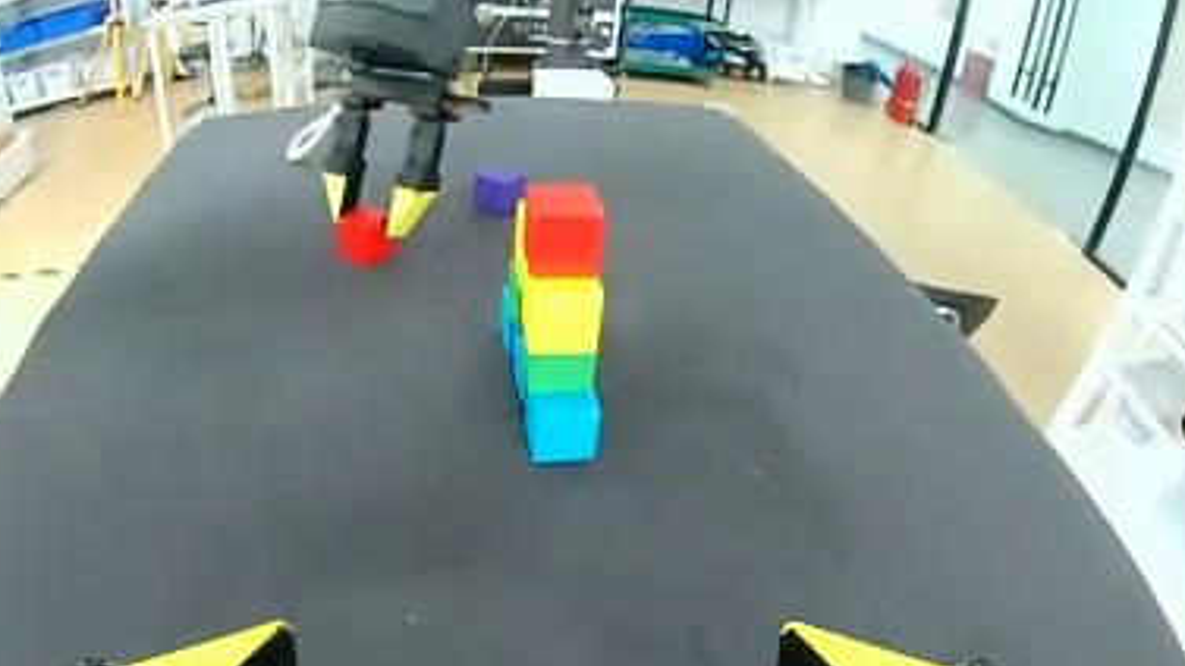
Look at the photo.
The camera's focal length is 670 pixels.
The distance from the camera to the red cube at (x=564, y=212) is 26 cm.
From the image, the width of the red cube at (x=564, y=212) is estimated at 3 cm.
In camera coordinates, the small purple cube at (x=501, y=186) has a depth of 49 cm.
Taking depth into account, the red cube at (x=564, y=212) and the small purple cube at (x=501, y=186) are 26 cm apart.
